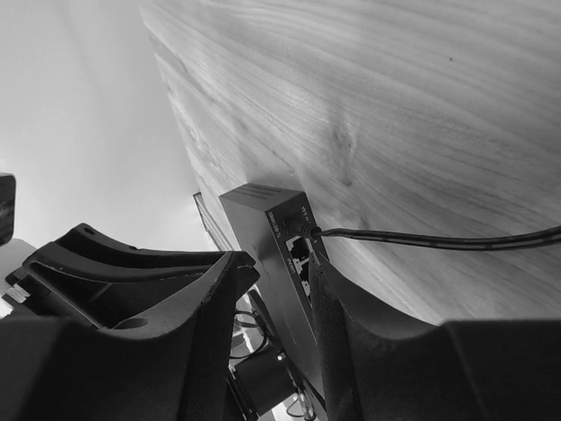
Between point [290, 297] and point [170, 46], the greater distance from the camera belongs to point [170, 46].
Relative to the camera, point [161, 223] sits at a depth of 58 cm.
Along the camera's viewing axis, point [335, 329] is 8 cm out.
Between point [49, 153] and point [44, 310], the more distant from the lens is point [49, 153].
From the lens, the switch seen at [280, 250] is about 18 cm away.
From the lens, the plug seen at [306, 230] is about 17 cm away.
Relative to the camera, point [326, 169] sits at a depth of 15 cm.
